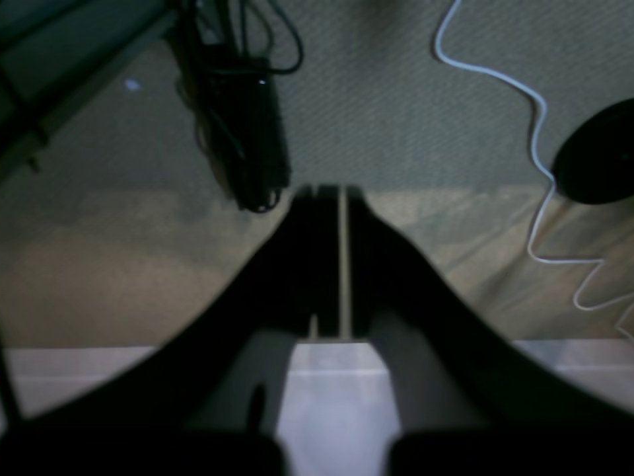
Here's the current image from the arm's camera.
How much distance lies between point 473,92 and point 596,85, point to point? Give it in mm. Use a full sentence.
The distance from point 473,92 to point 596,85 is 206 millimetres.
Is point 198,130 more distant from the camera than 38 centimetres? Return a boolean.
true
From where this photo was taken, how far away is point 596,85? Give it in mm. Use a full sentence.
Looking through the camera, point 596,85 is about 566 millimetres away.
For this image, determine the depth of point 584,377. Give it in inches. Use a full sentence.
The depth of point 584,377 is 40.9 inches.
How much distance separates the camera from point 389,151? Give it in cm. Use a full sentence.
The distance from the camera to point 389,151 is 64.9 centimetres.
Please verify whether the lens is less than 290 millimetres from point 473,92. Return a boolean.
false
